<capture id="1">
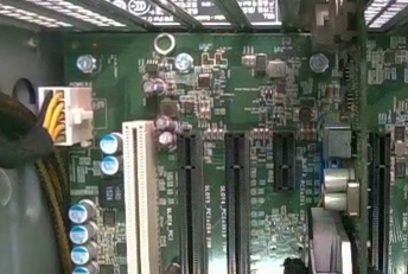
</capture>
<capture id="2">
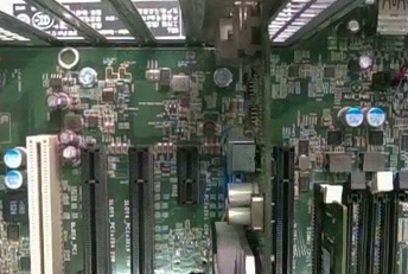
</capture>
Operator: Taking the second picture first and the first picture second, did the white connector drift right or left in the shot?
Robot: right
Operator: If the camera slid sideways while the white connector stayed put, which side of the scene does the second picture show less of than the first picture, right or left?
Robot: left
